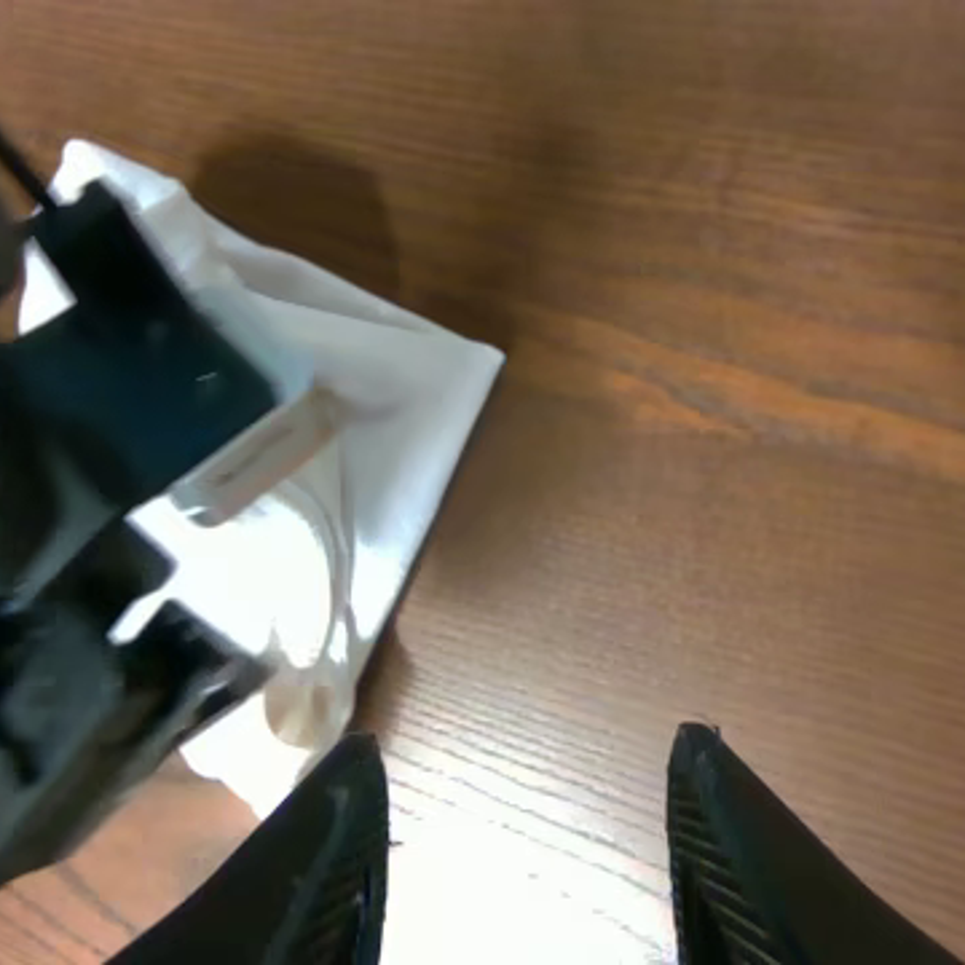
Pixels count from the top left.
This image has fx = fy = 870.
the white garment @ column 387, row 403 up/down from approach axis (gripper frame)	Down 46mm
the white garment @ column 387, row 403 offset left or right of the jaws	Left 55mm
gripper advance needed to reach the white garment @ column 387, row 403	256mm
